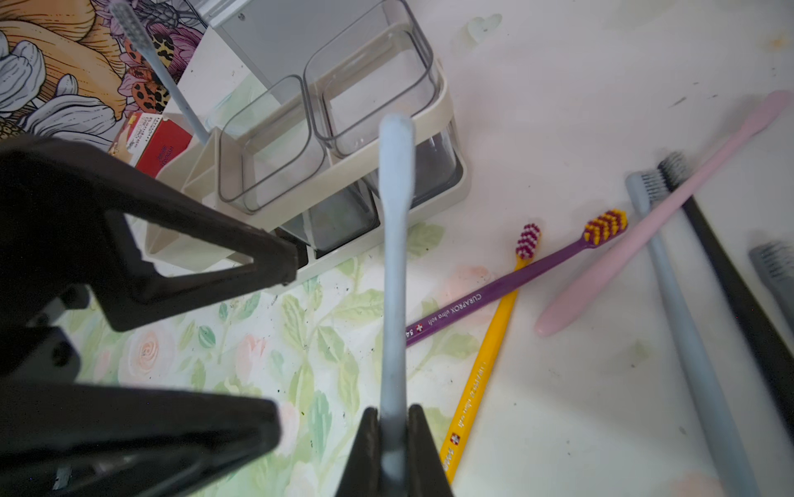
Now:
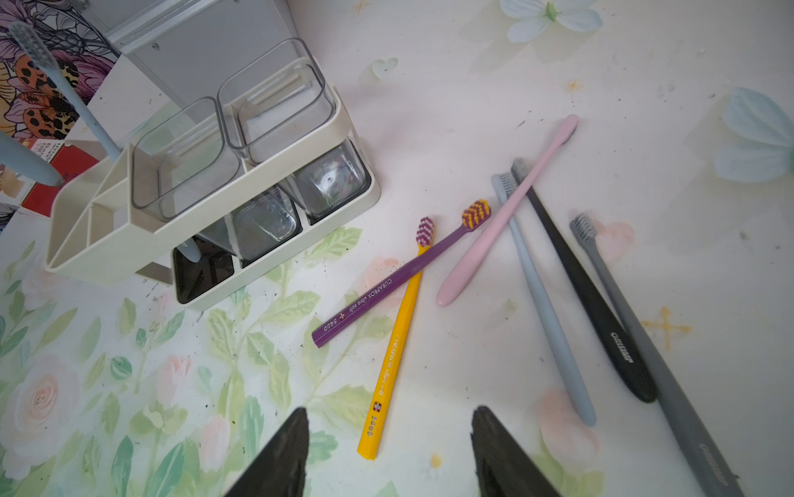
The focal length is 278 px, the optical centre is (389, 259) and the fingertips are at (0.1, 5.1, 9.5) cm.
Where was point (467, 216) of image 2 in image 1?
[592, 230]
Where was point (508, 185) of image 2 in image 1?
[653, 189]
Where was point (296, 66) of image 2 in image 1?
[391, 33]
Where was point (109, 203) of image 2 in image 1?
[199, 190]
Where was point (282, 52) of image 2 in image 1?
[375, 17]
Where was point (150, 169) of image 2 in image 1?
[235, 155]
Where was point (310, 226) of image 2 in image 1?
[388, 220]
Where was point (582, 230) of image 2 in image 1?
[776, 266]
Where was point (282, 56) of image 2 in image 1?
[375, 22]
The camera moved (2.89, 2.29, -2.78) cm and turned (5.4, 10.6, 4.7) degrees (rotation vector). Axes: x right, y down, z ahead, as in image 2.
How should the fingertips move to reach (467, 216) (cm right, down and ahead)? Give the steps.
Same point in image 1: (592, 230)
Lens distortion: small
Corrected for the turn = (592, 230) rotated by (-5.4, -10.6, -4.7) degrees = (519, 245)
Disparity in x = 519 - 467 = 52 px
Pixels from centre = 519 - 389 = 130 px
Depth = (focal length * move right - pixels from centre * move ahead) / disparity = (278 * 2.89 - 130 * (-2.78)) / 52 = (803.42 - (-361.4)) / 52 = 1164.82 / 52 = 22.4 cm
Right of the camera: about 6.2 cm
Down from the camera: about -3.2 cm
Offset = (right, down, depth) - fingertips = (6.2, -3.2, 22.4) - (0.1, 5.1, 9.5) = (6.1, -8.3, 12.9) cm
Between the fingers? no
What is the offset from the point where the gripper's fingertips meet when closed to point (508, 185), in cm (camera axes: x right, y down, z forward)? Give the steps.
Same point in image 1: (653, 189)
Lens distortion: small
Corrected for the turn = (653, 189) rotated by (-5.4, -10.6, -4.7) degrees = (561, 208)
Disparity in x = 561 - 508 = 53 px
Pixels from centre = 561 - 389 = 172 px
Depth = (focal length * move right - pixels from centre * move ahead) / disparity = (278 * 2.89 - 172 * (-2.78)) / 53 = (803.42 - (-478.16)) / 53 = 1281.58 / 53 = 24.2 cm
Right of the camera: about 10.3 cm
Down from the camera: about -6.0 cm
Offset = (right, down, depth) - fingertips = (10.3, -6.0, 24.2) - (0.1, 5.1, 9.5) = (10.2, -11.1, 14.7) cm
Between the fingers? no
